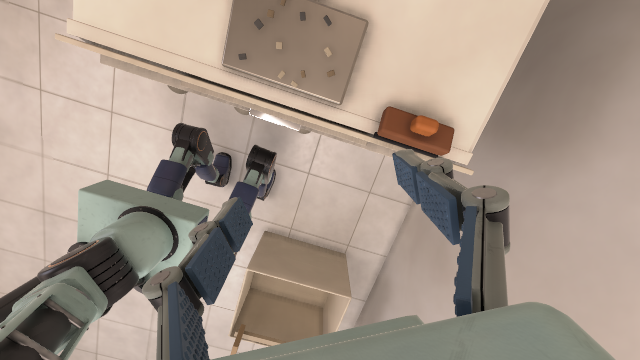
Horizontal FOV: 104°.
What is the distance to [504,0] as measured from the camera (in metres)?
0.403

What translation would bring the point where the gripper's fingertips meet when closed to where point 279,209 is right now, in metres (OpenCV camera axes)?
(-0.236, 0.160, 1.282)

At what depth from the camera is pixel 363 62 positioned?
435mm

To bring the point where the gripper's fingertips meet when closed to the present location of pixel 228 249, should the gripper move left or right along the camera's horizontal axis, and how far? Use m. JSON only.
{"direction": "left", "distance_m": 0.053}

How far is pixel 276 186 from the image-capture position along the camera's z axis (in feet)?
4.625

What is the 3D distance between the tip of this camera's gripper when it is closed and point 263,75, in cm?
33.6

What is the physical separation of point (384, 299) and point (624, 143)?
117.0cm

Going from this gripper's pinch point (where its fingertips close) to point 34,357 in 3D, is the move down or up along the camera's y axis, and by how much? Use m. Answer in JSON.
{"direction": "down", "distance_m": 0.171}

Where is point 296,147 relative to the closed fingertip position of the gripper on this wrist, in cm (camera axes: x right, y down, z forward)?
(-12.6, -18.6, 117.1)

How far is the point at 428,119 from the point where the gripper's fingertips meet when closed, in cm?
31.3

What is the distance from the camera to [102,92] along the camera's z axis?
50.26 inches

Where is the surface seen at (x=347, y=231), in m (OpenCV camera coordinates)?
(0.164, 0.307, 1.486)

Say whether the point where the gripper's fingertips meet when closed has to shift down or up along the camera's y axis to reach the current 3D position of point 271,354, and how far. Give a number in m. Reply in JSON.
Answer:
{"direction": "down", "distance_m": 0.024}

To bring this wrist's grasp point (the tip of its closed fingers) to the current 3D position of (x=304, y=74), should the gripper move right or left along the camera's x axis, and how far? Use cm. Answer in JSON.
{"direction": "left", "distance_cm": 2.6}

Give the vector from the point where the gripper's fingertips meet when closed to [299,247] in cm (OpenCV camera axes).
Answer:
(-11.8, 37.8, 126.9)

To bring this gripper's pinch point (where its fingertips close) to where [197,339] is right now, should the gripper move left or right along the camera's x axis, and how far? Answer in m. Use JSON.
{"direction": "left", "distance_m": 0.045}

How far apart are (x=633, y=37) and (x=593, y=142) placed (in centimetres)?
25.5

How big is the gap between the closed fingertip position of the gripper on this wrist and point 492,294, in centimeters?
11.5

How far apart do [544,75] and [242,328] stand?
159.0 centimetres

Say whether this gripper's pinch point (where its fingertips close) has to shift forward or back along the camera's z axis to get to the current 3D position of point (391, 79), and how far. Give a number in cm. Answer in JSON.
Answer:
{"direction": "forward", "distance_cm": 27.2}
